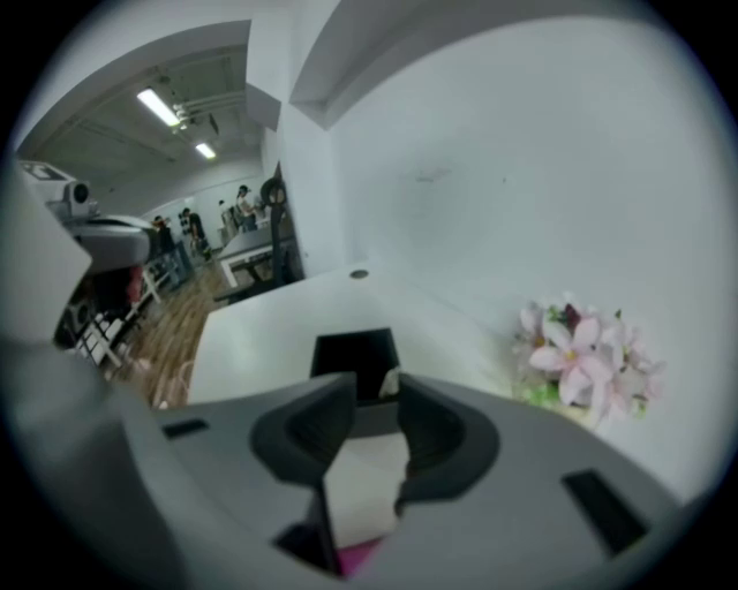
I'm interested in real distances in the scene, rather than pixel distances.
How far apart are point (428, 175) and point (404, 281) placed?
11.66 inches

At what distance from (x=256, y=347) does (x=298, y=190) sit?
67.3cm

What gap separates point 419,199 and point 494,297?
0.887ft

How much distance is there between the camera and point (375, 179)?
1.560ft

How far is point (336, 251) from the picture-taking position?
900mm

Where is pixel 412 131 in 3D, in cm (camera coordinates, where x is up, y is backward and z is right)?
(35.4, -30.0, 8.8)

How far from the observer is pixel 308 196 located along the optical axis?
71.0cm

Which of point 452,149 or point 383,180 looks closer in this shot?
point 452,149

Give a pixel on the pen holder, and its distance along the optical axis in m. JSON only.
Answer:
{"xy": [353, 348], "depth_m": 0.198}

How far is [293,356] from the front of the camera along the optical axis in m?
0.315

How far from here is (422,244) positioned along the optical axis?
41.6cm

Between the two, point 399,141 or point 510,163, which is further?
point 399,141

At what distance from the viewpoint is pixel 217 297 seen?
2.329 feet

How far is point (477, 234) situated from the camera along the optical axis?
28.4 centimetres

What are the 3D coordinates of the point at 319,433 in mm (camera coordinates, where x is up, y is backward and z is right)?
(-73, -72, -27)

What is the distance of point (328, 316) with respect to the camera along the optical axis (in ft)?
1.353

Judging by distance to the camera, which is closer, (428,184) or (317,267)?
(428,184)

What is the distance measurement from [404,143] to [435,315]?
414 mm
